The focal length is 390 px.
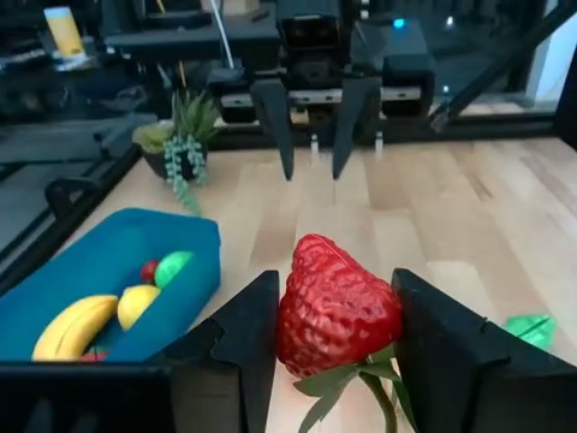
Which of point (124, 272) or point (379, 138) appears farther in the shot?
point (379, 138)

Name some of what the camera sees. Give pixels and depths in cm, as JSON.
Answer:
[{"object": "banana", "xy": [78, 325], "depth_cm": 32.9}]

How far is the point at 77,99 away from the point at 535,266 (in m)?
3.682

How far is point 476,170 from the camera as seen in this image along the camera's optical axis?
55.7cm

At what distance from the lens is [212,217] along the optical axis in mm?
512

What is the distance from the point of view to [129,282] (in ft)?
1.358

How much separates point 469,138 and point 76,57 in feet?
6.404

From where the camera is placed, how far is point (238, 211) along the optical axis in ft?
1.698

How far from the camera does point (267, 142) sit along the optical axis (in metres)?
0.683

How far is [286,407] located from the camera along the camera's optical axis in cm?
28.3

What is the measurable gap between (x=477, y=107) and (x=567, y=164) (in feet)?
0.691

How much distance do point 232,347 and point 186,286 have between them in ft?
0.929

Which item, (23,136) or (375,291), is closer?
(375,291)

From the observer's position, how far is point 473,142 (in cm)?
63.6

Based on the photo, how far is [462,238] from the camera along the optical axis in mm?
429

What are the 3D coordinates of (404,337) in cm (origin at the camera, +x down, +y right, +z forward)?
(2.8, 2.6, 8.7)

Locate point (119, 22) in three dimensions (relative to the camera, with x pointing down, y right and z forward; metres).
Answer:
(-0.501, -0.435, 1.015)

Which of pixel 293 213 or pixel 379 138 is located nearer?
pixel 293 213
